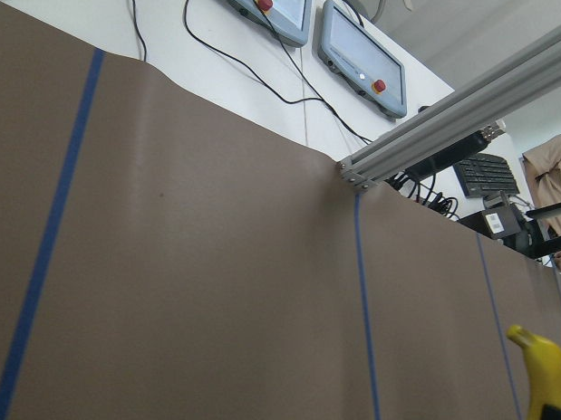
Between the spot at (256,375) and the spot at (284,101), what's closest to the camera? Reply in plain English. Between the spot at (256,375) and the spot at (284,101), the one closer to the camera is the spot at (256,375).
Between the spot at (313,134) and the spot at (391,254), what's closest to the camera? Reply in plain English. Between the spot at (313,134) and the spot at (391,254), the one closer to the camera is the spot at (391,254).
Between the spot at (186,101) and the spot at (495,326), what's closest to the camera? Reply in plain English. Between the spot at (186,101) and the spot at (495,326), the one closer to the camera is the spot at (186,101).
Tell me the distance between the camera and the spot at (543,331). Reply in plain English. From the viewpoint of this photo, the spot at (543,331) is 93.5 cm away.
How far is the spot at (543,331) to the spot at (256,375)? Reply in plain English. Going straight from the spot at (543,331) to the spot at (256,375) covers 80.5 cm.
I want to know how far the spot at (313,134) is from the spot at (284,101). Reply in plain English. A string stretched from the spot at (313,134) to the spot at (284,101) would measure 8.5 cm.
